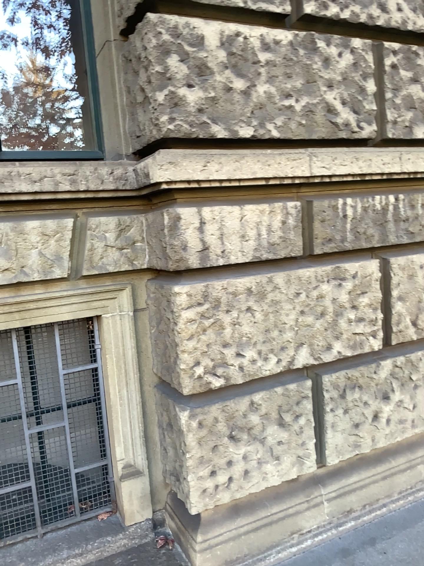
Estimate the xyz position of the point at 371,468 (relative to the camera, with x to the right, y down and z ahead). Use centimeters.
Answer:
(82, 98, 240)

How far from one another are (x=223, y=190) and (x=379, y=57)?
3.38 feet

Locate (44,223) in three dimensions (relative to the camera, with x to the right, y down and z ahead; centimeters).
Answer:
(-68, -22, 192)

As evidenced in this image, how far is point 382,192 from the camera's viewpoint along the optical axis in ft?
7.58

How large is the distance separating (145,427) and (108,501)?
425 mm

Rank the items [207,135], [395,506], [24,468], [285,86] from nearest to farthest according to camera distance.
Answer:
[207,135]
[285,86]
[24,468]
[395,506]

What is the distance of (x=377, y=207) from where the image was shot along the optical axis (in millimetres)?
2287

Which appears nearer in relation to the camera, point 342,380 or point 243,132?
point 243,132

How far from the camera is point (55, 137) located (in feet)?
7.43

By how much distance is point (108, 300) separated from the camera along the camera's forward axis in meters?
2.09

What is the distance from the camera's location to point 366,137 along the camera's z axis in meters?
2.21

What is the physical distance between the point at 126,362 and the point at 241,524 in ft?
2.86

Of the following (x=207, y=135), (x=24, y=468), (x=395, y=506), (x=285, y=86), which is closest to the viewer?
(x=207, y=135)

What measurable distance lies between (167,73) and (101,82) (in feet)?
1.58

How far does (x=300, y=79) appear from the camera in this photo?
2.04 m

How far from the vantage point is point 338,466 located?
2314 mm

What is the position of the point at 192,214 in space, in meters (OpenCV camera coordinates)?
(-0.08, -0.25, 1.88)

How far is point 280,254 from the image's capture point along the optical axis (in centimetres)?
206

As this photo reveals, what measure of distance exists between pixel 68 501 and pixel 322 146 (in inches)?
79.9

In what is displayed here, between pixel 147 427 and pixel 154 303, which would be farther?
pixel 147 427

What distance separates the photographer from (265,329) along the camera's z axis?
6.68 ft

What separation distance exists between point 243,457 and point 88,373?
824 millimetres

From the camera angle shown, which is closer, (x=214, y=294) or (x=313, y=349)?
(x=214, y=294)
